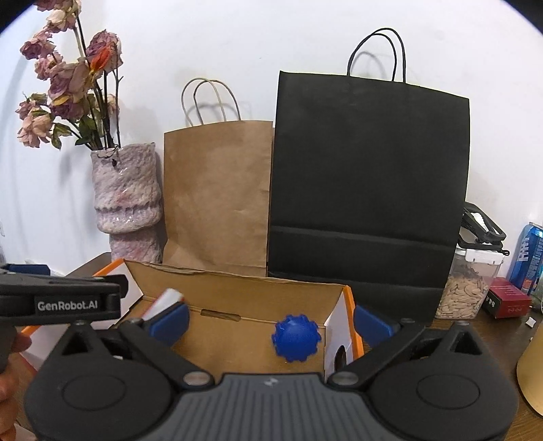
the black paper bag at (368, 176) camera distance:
11.0 inches
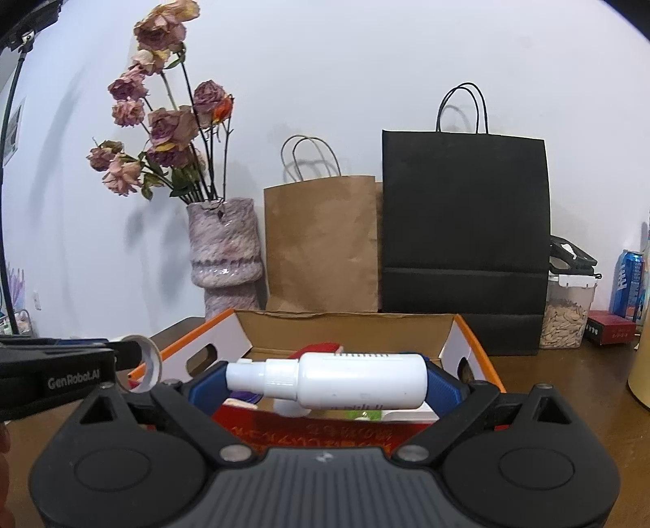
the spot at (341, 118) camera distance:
19.1 inches
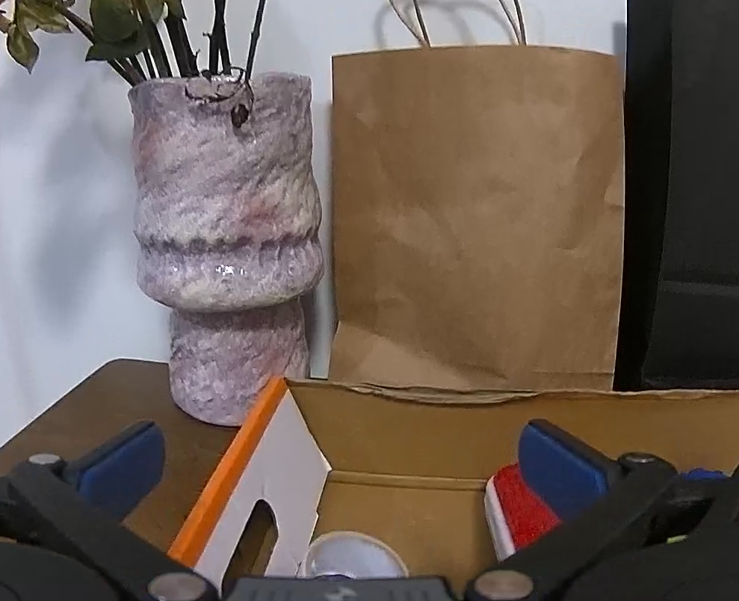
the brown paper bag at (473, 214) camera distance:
14.3 inches
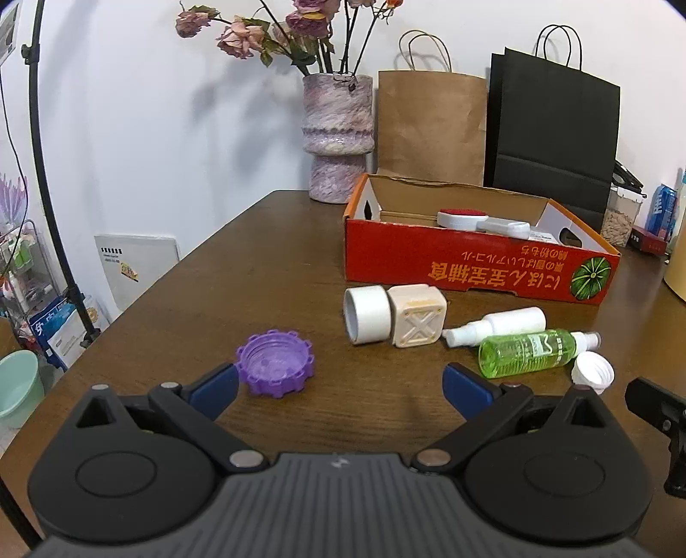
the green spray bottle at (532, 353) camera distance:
8.1 inches
